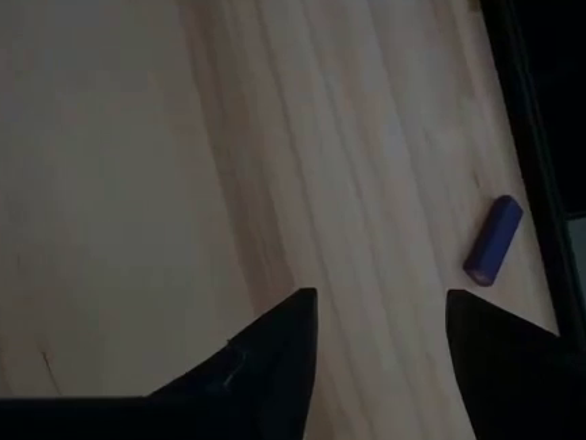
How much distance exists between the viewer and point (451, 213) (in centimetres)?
32.7

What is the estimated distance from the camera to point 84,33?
224 mm

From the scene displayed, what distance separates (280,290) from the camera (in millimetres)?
255

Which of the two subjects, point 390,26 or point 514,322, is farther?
point 390,26

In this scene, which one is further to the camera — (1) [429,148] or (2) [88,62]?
(1) [429,148]

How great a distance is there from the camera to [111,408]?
0.116 feet

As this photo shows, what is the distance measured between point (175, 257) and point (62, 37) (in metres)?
0.117

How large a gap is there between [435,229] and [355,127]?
0.317ft

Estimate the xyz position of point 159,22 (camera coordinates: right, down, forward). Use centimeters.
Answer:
(-7.0, -10.4, 24.2)

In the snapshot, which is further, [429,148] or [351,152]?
[429,148]

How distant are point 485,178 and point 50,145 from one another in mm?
303

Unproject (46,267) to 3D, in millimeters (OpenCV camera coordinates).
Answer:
(-108, 21, 205)

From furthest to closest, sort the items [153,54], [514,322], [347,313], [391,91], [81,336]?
[391,91]
[347,313]
[153,54]
[81,336]
[514,322]

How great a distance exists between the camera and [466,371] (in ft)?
0.293

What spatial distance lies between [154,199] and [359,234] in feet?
0.417

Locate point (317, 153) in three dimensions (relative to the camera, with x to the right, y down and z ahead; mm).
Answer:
(16, -42, 277)

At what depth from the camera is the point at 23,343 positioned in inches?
7.77

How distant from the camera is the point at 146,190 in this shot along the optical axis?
0.228 meters

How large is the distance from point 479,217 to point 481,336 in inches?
11.21

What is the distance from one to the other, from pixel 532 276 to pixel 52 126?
0.368 metres

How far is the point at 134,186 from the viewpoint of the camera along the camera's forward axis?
226 mm

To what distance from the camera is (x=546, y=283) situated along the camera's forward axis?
14.73 inches

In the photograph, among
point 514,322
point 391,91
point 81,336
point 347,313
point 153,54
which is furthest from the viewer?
point 391,91
